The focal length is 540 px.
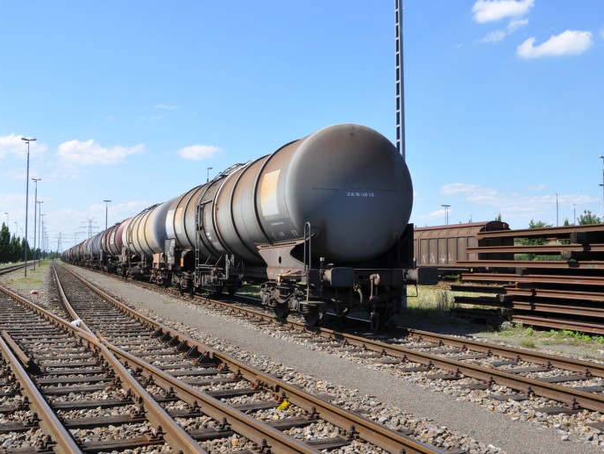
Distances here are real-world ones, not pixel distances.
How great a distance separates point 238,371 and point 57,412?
2.35 meters

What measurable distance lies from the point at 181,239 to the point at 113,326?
696 cm

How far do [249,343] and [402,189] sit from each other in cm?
433

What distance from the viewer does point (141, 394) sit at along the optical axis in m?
5.88

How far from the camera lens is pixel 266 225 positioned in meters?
11.5

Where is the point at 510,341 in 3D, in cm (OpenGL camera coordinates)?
(402, -220, -1050)

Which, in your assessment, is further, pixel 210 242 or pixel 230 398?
pixel 210 242

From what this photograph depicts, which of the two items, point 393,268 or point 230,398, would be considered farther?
point 393,268

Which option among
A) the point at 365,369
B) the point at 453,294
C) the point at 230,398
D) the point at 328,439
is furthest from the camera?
the point at 453,294

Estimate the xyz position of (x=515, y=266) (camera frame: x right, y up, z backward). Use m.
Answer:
(4.88, -0.90, -12.49)

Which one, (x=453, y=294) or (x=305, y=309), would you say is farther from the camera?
(x=453, y=294)

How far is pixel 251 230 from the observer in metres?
12.4

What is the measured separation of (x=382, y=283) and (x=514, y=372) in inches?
144

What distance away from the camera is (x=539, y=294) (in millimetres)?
11807

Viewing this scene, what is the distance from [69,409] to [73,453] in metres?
1.70

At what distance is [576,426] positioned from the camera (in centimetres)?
539

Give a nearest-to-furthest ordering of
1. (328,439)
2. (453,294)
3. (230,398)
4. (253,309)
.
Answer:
(328,439)
(230,398)
(253,309)
(453,294)

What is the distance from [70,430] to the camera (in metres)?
5.20

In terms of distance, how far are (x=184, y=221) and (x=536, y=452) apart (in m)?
15.2

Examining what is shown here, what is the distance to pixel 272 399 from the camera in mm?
6209

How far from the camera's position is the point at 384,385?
6976mm

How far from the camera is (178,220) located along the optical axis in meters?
19.3

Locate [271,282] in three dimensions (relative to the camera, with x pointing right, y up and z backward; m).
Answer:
(-0.71, -1.27, -12.48)
